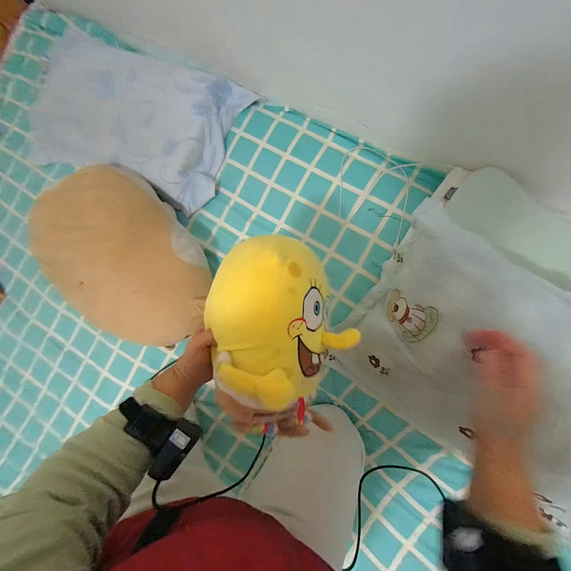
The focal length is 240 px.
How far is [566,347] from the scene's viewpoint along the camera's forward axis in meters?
0.329

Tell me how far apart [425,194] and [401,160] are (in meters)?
0.109

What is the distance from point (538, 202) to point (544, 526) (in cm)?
52.8

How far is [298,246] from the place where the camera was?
0.370 m

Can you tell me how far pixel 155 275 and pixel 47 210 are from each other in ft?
1.029

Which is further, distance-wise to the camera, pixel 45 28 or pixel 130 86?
pixel 45 28

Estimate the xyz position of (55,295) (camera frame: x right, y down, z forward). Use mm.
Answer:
(-687, 30, 729)

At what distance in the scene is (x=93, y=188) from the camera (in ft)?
1.906

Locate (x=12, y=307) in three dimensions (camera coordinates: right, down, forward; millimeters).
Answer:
(-866, 70, 775)

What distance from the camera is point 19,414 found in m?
0.730

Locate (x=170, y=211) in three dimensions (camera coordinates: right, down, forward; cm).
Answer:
(-30.5, -19.7, 64.7)

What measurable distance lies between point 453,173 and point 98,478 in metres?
0.747

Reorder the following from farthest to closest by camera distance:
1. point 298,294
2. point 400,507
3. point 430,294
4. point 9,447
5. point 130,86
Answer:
point 9,447, point 130,86, point 400,507, point 430,294, point 298,294

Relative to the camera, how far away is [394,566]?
0.527 metres

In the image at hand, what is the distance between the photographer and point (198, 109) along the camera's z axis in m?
0.604

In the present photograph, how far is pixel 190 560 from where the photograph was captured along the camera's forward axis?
0.811ft

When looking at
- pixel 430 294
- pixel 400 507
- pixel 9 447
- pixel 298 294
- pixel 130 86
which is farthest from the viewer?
pixel 9 447

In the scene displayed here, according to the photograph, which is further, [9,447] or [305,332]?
[9,447]

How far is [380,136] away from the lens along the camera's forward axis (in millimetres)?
603

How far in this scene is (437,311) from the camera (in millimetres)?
381

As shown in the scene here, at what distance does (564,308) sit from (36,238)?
106.1 cm

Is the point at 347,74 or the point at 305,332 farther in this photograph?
the point at 347,74

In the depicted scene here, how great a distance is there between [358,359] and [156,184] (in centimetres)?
66.3
